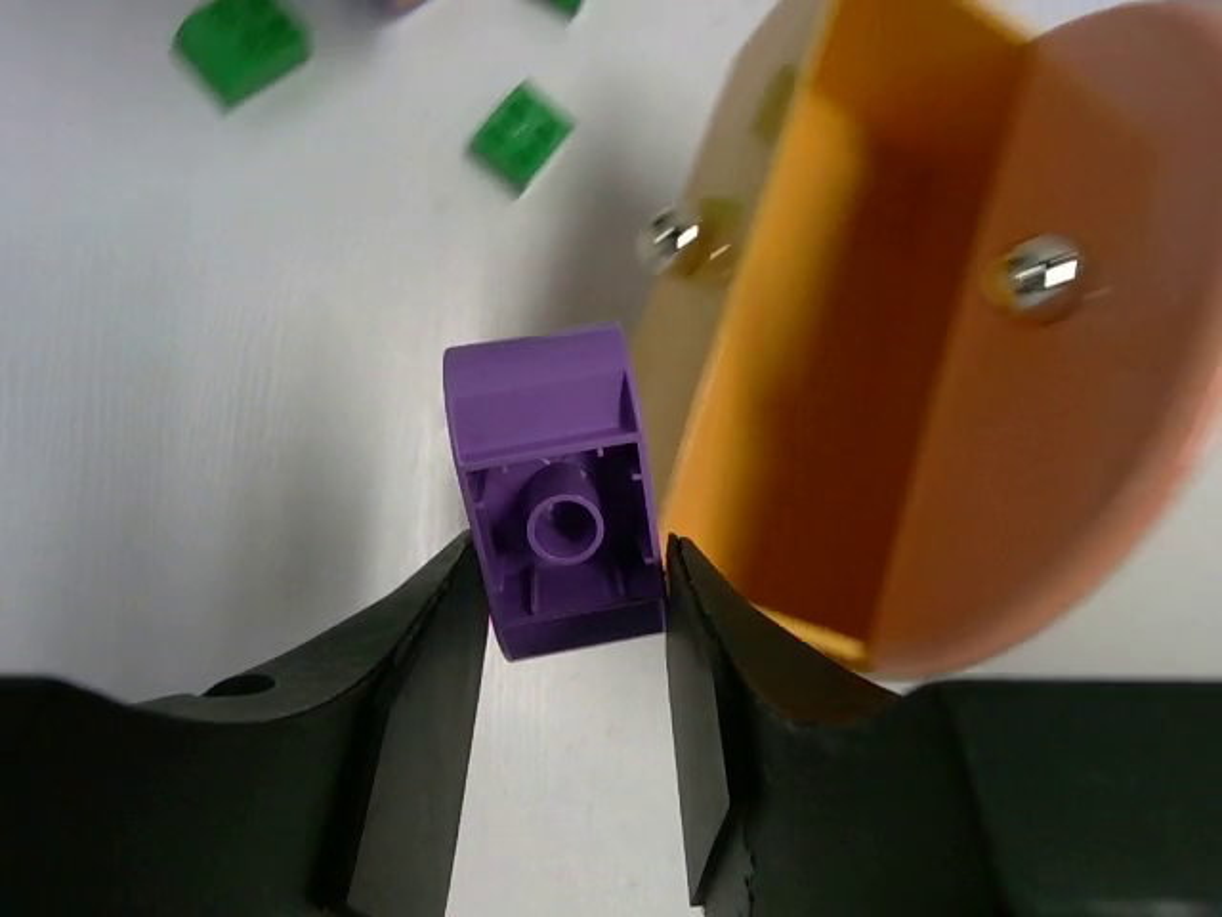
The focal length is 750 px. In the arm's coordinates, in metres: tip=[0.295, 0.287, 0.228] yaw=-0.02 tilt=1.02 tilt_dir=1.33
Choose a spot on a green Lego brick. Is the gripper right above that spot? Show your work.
Green Lego brick: pixel (524, 132)
Spot straight below the gripper: (579, 552)
Gap right in the picture ≈ 0.027 m, ignoring height (the point only appears left of the landing spot because of the viewpoint)
Gap up in the picture ≈ 0.193 m
Picture right, in the arm's axes = (cos(yaw), sin(yaw)) = (cos(-0.02), sin(-0.02)) = (1.000, -0.020)
Picture up, in the arm's axes = (-sin(yaw), cos(yaw)) = (0.020, 1.000)
Move = gap right × picture right + gap up × picture up = 0.027 × (1.000, -0.020) + 0.193 × (0.020, 1.000) = (0.031, 0.192) m
Target = tip + move = (0.295, 0.287) + (0.031, 0.192) = (0.326, 0.479) m
Distance to move = √(0.031² + 0.192²) = 0.194 m
Lined up (within 0.02 m)? 0.194 ≥ 0.02, so no
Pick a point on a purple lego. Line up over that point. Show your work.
Purple lego: pixel (541, 409)
Spot straight below the gripper: (579, 552)
Gap right in the picture ≈ -0.014 m
Gap up in the picture ≈ 0.024 m
Picture right, in the arm's axes = (cos(yaw), sin(yaw)) = (cos(-0.02), sin(-0.02)) = (1.000, -0.020)
Picture up, in the arm's axes = (-sin(yaw), cos(yaw)) = (0.020, 1.000)
Move = gap right × picture right + gap up × picture up = -0.014 × (1.000, -0.020) + 0.024 × (0.020, 1.000) = (-0.014, 0.024) m
Target = tip + move = (0.295, 0.287) + (-0.014, 0.024) = (0.281, 0.311) m
Distance to move = √((-0.014)² + 0.024²) = 0.028 m
Lined up to begin with (within 0.02 m)? 0.028 ≥ 0.02, so no
